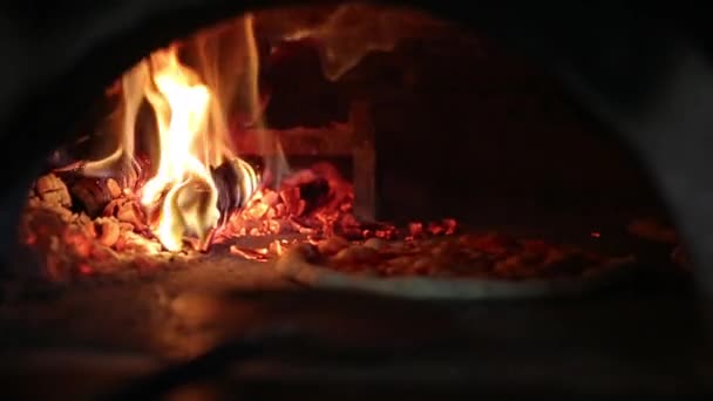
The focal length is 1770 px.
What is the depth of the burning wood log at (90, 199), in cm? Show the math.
Edges: (72, 197), (112, 197)
Physical span: about 4.0 cm
Apparent span = 112 - 72 = 40 px
Distance = focal length * physical span / apparent span = 1770 * 4.0 / 40 = 177.0 cm
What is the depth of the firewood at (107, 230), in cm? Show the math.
Edges: (107, 217), (107, 246)
Physical span: about 2.9 cm
Apparent span = 246 - 217 = 29 px
Distance = focal length * physical span / apparent span = 1770 * 2.9 / 29 = 177.0 cm
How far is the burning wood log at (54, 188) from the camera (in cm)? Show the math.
Edges: (34, 190), (68, 190)
Physical span: about 3.3 cm
Apparent span = 68 - 34 = 34 px
Distance = focal length * physical span / apparent span = 1770 * 3.3 / 34 = 171.8 cm
